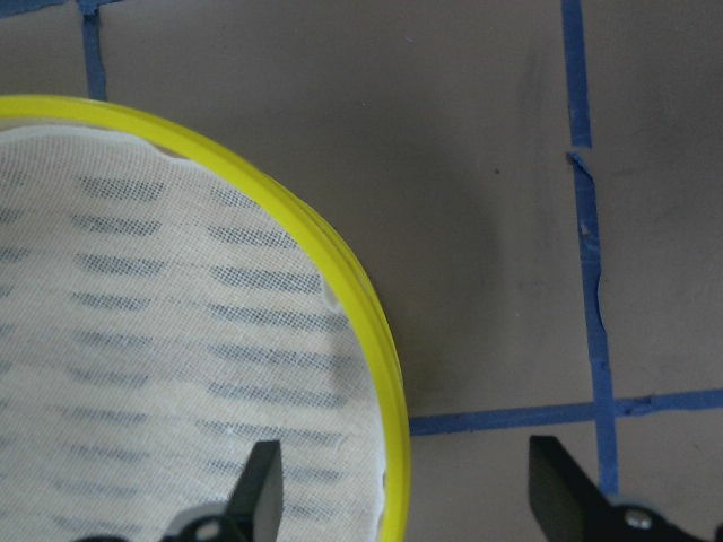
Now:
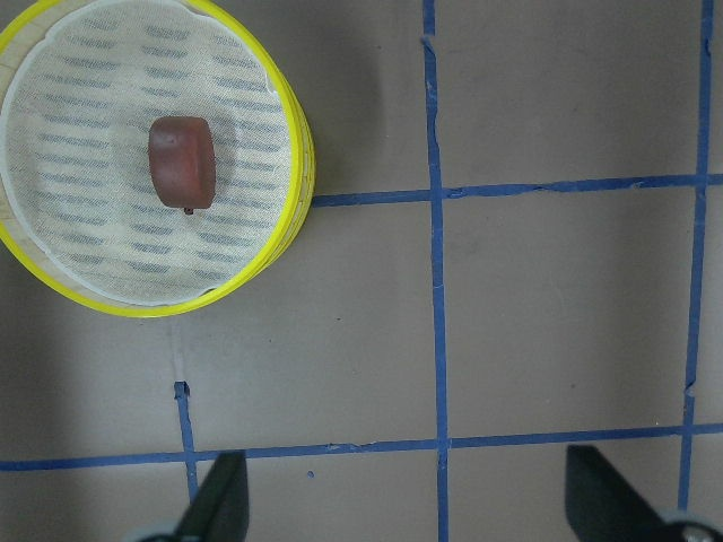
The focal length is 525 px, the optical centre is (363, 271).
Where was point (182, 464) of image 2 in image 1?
out of view
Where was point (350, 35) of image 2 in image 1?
[447, 154]
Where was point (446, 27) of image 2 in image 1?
[610, 134]
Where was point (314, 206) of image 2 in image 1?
hidden
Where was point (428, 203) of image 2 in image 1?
[591, 425]
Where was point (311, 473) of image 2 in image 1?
out of view
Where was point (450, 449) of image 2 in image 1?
out of view
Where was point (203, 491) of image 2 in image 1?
on the gripper
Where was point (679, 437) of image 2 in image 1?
out of view
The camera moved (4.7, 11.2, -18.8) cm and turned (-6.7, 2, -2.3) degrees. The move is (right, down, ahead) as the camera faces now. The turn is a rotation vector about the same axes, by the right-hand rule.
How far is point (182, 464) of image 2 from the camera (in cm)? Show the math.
Match in image 1: out of view, so can't triangulate
Depth: about 51.2 cm
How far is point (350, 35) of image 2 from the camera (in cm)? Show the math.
Match in image 1: (447, 154)
Lens distortion: small
Corrected for the turn = (447, 154) rotated by (6.7, -2, 2.3) degrees = (437, 92)
Disparity in x = 437 - 350 = 87 px
Pixels from centre = 437 - 363 = 74 px
Depth = (focal length * move right - pixels from centre * move ahead) / disparity = (525 * 4.7 - 74 * (-18.8)) / 87 = (2467.5 - (-1391.2)) / 87 = 3858.7 / 87 = 44.4 cm
